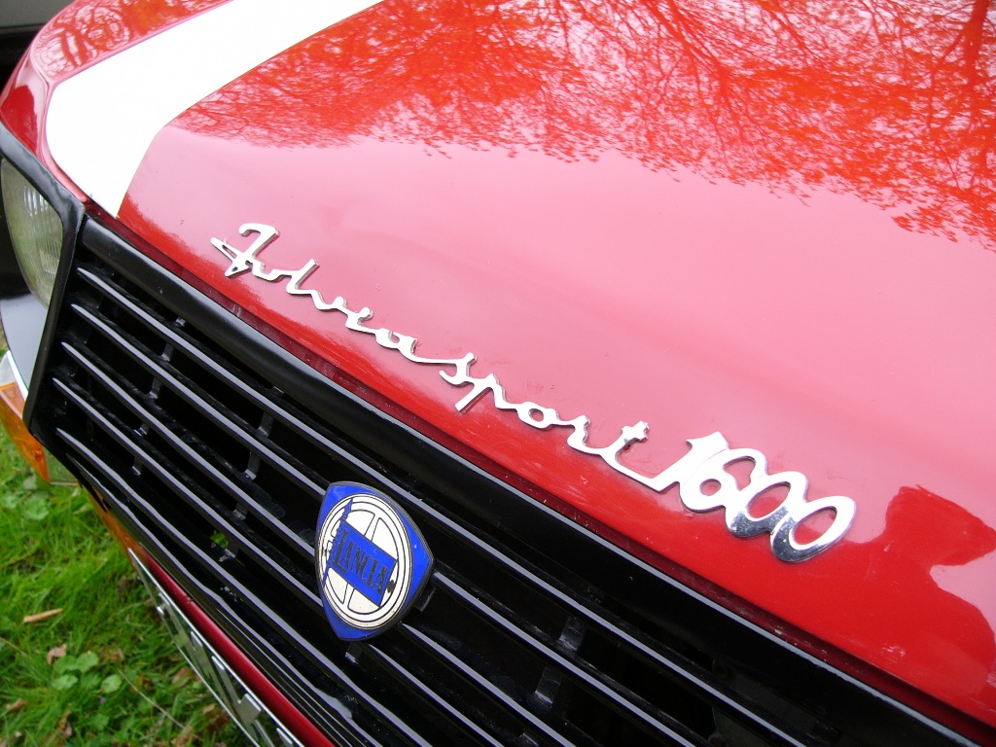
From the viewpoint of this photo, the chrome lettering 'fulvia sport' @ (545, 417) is 541 millimetres away.
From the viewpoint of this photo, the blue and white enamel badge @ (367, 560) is 586 millimetres away.
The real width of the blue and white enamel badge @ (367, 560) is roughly 67 millimetres.
